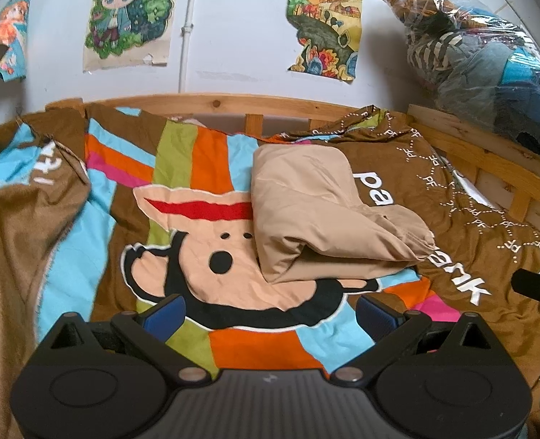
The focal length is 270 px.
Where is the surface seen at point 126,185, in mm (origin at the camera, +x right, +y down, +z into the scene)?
(-232, -57, 388)

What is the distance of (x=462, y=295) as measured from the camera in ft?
1.04

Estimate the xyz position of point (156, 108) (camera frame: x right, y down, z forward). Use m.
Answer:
(-0.291, -0.289, 0.605)

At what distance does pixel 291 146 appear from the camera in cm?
50.1

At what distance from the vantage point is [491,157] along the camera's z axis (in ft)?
1.69

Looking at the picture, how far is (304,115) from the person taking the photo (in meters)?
0.73

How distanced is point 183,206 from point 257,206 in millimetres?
146

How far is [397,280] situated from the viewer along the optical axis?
35.3 cm

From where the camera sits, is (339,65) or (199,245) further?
(339,65)

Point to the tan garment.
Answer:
(326, 216)

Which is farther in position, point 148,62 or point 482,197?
point 148,62

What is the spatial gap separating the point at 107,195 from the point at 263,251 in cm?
24.5

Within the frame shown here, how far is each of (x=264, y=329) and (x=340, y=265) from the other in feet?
0.47

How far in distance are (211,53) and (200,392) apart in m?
0.79

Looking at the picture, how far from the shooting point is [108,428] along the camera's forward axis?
0.03 metres

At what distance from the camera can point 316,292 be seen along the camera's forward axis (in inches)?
12.64

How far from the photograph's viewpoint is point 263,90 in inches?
28.70

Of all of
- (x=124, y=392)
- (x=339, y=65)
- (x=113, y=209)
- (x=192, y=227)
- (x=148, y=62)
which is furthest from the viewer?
(x=339, y=65)
